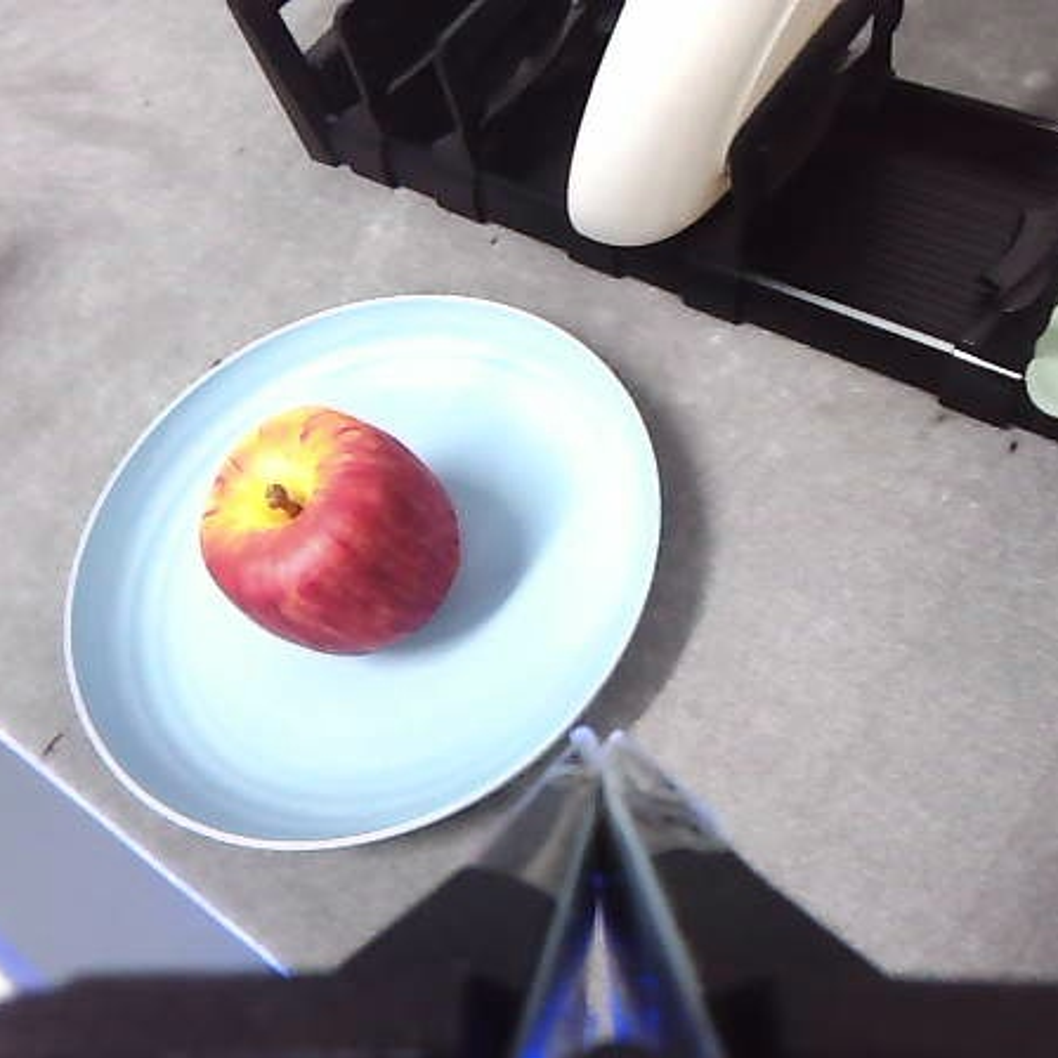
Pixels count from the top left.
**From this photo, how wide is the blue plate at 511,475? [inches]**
approx. 7.9in

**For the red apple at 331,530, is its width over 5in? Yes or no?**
no

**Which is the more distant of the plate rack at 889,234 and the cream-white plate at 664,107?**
the plate rack

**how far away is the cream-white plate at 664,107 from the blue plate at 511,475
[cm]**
approx. 14.1cm

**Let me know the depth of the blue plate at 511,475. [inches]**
approx. 14.7in

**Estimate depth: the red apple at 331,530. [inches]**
approx. 11.5in

